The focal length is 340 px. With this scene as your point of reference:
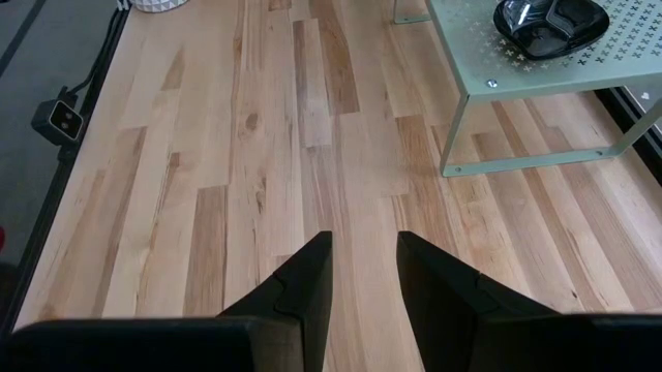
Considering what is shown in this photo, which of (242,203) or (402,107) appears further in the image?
(402,107)

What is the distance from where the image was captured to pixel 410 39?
53.1 cm

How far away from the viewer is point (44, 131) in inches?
16.88

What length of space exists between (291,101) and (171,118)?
0.175 m

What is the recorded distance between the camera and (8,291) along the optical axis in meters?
0.362

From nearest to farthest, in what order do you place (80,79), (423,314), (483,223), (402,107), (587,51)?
(423,314) → (587,51) → (483,223) → (402,107) → (80,79)

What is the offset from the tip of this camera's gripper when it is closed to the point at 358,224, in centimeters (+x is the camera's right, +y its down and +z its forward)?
(1.2, 2.5, 26.9)

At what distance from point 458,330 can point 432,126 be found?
404mm

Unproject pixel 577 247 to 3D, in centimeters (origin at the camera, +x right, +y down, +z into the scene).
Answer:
(25.0, 6.4, 34.8)

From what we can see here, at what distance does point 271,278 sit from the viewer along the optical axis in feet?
0.237

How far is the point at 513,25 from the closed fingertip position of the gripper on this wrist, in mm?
285

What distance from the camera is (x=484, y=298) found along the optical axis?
0.063 metres

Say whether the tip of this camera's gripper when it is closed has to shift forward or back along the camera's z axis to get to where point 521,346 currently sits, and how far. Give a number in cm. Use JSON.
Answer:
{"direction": "back", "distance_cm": 6.3}

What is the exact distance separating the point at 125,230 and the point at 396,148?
1.125 ft

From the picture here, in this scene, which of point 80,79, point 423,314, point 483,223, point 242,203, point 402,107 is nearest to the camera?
point 423,314

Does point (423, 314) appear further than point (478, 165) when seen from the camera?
No

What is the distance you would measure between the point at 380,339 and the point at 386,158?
0.684 ft

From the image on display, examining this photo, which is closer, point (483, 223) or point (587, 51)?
point (587, 51)

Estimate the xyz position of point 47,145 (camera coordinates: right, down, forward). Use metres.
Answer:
(-0.393, -0.055, 0.449)

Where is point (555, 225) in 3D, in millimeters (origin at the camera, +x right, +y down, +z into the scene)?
(236, 43, 361)

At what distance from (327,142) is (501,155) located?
217mm

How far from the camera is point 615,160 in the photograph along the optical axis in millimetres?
395

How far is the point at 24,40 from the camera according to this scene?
46.9 cm

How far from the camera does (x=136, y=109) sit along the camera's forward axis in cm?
49.7

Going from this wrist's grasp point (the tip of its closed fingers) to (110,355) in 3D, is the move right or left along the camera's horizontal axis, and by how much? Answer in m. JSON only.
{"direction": "left", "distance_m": 0.035}

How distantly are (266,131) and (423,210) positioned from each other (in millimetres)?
231

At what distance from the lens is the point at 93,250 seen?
0.384m
